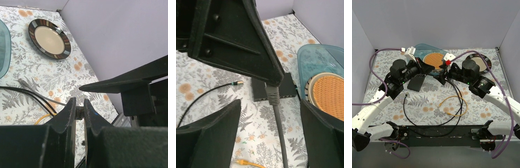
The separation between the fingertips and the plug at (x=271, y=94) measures 0.9 centimetres.
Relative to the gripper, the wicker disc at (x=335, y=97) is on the right.
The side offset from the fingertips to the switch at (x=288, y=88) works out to 6.4 centimetres to the right.
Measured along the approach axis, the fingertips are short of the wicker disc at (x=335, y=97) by 20.9 centimetres.
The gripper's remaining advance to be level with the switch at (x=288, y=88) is 24.3 centimetres.
